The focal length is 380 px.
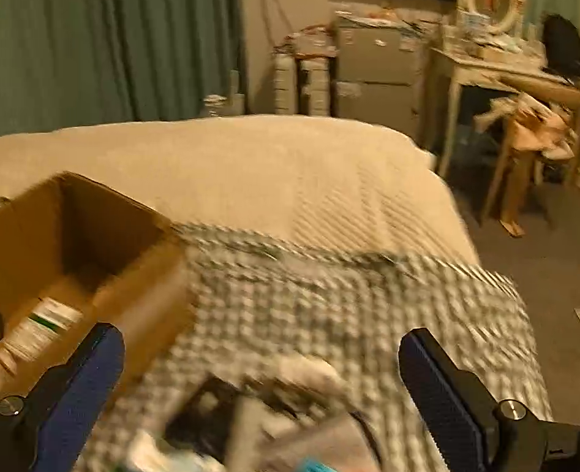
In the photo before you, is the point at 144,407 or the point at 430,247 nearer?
the point at 144,407

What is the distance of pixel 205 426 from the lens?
301 mm

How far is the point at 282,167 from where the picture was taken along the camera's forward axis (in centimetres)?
61.9

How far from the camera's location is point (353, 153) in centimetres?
62.0

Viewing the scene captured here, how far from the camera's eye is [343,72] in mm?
1824

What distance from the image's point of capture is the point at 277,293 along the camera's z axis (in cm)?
46.5

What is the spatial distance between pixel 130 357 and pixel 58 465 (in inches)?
11.47

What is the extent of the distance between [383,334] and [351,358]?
0.147 feet

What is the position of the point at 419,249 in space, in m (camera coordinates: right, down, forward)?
(0.177, 0.019, 0.495)

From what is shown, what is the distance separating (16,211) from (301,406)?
1.323 feet

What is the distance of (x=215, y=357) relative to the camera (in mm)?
405

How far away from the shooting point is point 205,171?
610 mm

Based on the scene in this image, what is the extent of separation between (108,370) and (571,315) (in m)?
1.694

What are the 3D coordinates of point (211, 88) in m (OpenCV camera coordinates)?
(-0.509, -0.972, 2.325)

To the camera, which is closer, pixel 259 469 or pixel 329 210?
pixel 259 469

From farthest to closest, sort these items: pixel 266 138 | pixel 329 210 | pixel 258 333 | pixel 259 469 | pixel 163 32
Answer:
pixel 163 32
pixel 266 138
pixel 329 210
pixel 258 333
pixel 259 469

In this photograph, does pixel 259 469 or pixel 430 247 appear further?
pixel 430 247

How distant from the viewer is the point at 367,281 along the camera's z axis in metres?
0.476

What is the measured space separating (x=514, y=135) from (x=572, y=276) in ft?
2.314

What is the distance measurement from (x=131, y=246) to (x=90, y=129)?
0.550 m

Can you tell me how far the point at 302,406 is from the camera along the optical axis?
0.337 m

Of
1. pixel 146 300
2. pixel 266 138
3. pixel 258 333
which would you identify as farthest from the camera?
pixel 266 138

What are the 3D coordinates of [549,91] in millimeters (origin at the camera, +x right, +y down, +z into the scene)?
(1108, -591, 1230)
